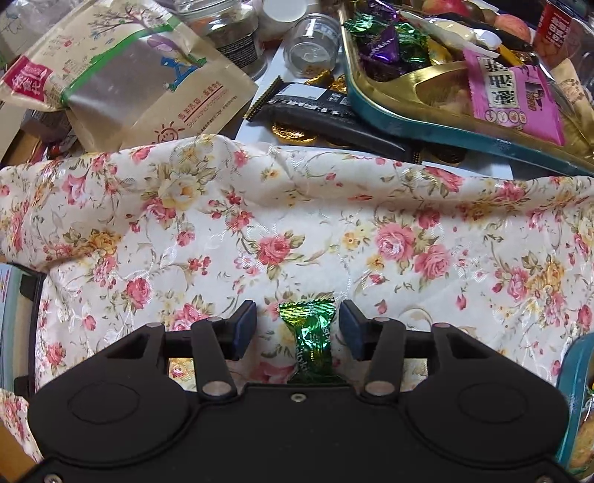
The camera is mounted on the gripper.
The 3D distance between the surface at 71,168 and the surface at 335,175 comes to 0.188 m.
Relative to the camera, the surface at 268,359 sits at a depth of 0.158 m.
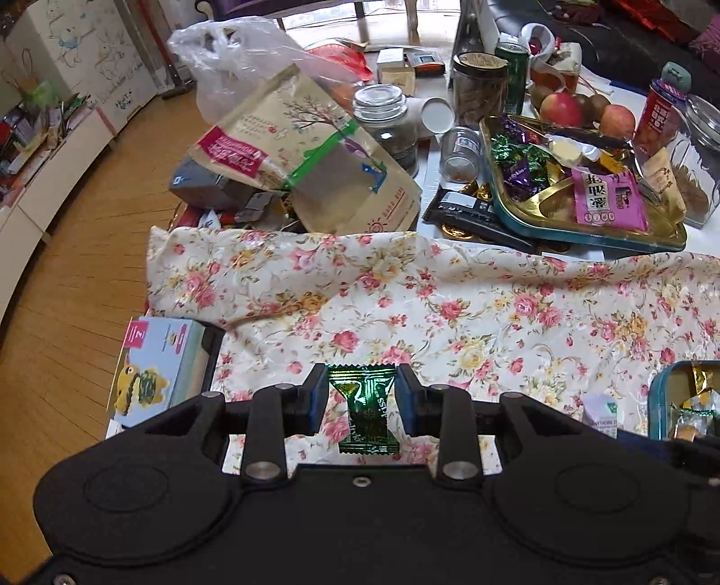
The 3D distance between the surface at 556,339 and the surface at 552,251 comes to 0.103 m.
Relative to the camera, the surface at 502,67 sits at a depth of 0.363 m.
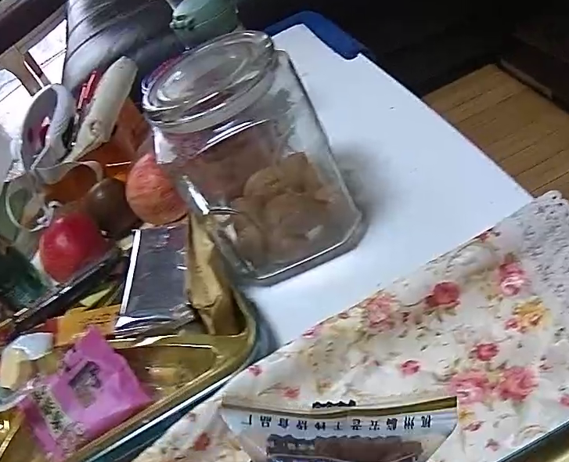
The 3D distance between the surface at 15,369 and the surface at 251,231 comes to 0.229 m.
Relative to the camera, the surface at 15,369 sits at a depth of 0.441 m.
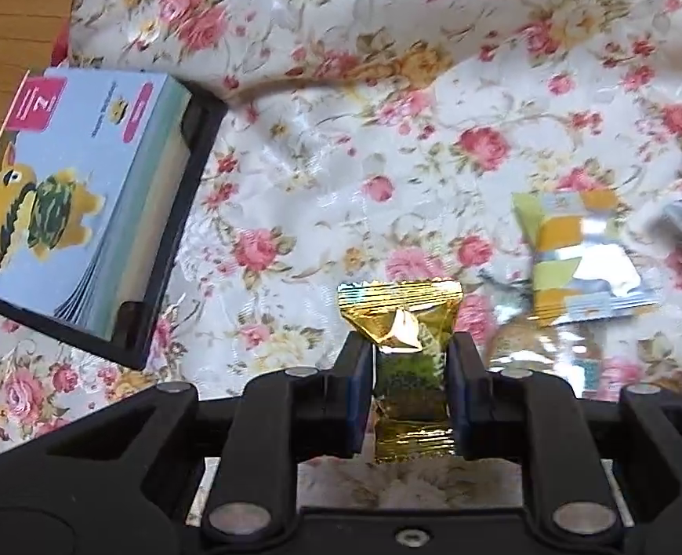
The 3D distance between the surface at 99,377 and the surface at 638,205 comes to 0.285 m.
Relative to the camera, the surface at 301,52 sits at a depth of 0.269 m.
